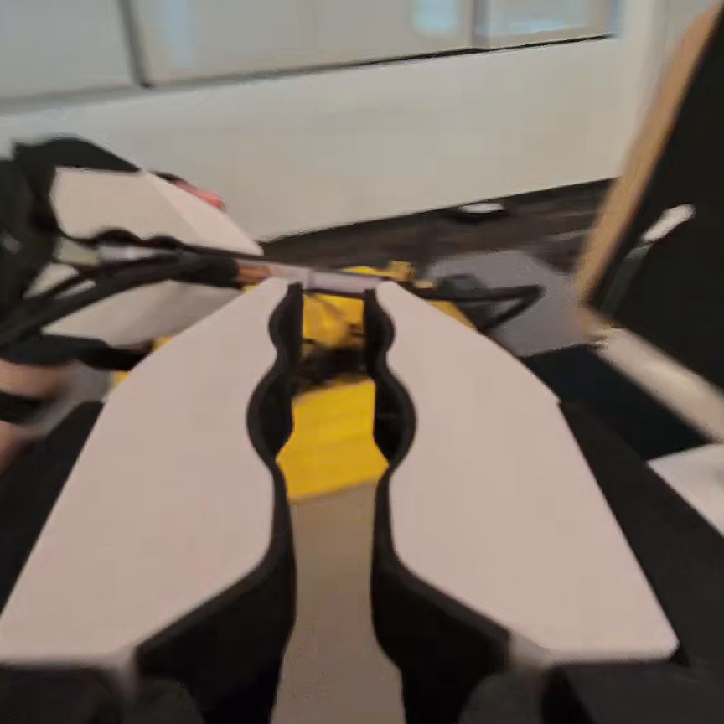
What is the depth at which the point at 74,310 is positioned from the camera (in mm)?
213

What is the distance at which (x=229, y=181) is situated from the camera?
2.95 metres

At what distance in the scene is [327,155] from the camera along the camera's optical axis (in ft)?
9.96

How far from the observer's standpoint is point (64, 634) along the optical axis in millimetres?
66

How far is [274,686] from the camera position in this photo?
0.41 metres

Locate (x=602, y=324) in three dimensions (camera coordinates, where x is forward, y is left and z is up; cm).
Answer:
(47.1, -16.4, 2.9)

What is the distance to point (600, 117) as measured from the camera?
133.79 inches

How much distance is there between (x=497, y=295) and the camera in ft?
2.25

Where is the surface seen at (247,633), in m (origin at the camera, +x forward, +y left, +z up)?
(0.073, 0.012, -0.028)

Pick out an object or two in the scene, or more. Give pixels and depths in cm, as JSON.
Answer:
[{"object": "yellow bin", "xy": [333, 443], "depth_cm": 51.6}]

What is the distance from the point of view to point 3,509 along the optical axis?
79 mm
